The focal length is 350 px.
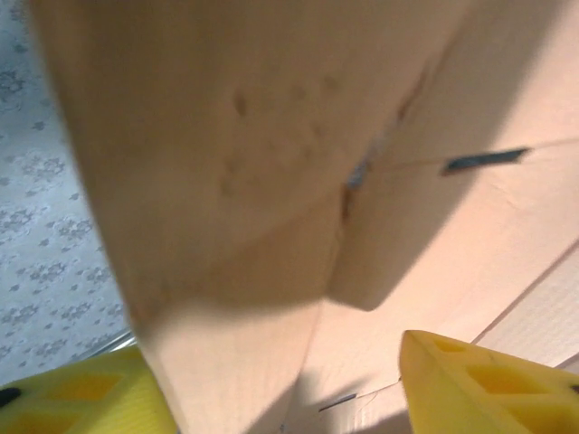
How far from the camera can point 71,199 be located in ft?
1.703

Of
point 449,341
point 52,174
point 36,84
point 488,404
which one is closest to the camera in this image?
point 488,404

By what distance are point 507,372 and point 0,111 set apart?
0.530 m

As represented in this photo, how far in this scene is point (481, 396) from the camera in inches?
2.38

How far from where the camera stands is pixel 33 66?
403 millimetres

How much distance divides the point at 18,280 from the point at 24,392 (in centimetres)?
60.3

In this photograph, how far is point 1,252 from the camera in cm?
49.6

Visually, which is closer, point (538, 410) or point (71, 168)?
point (538, 410)

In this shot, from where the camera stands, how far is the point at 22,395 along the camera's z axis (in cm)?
6.3

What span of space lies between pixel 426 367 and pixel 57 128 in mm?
525

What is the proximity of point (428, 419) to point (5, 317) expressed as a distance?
2.258 ft

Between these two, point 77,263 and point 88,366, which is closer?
point 88,366

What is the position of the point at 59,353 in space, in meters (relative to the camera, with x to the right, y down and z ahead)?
(-0.441, 0.259, 0.666)

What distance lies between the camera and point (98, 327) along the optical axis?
0.699m

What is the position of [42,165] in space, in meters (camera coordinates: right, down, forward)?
(-0.332, -0.069, 0.469)

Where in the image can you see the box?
(271, 136)

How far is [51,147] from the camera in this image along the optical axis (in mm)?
462

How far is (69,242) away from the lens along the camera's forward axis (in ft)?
1.825
